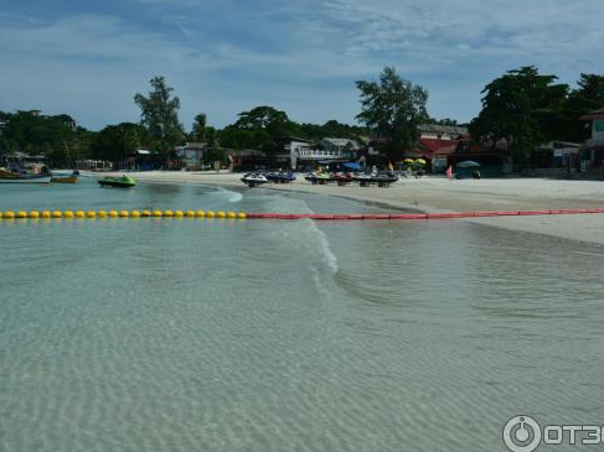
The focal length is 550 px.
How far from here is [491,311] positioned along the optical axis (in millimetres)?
8194

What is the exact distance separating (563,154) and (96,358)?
6099cm

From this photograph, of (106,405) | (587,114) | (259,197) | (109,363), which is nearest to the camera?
(106,405)

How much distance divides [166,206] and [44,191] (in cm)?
2633

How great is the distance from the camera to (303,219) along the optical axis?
23.8 meters

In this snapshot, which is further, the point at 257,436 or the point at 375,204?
the point at 375,204

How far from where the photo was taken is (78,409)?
4.98 m

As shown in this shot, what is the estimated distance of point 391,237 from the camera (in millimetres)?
17639

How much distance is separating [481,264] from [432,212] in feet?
49.1

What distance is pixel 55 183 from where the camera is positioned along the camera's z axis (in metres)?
68.8

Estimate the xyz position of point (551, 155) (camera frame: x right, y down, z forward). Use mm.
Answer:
(28546, -8094, 61640)

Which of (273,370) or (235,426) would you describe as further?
(273,370)

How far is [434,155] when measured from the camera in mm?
77901

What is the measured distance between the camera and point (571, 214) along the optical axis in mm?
24910

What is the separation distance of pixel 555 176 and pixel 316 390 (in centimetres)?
5340

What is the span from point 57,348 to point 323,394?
344cm

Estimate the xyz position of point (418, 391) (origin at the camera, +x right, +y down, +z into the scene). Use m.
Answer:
(1.13, 1.60, 5.26)

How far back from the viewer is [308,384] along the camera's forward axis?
5497 millimetres

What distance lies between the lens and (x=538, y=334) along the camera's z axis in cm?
702

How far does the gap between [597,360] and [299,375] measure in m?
3.35

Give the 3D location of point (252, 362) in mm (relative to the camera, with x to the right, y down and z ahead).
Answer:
(-552, 1524, 6134)

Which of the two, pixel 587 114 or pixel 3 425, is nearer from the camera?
pixel 3 425

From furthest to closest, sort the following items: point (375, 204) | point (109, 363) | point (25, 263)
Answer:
1. point (375, 204)
2. point (25, 263)
3. point (109, 363)
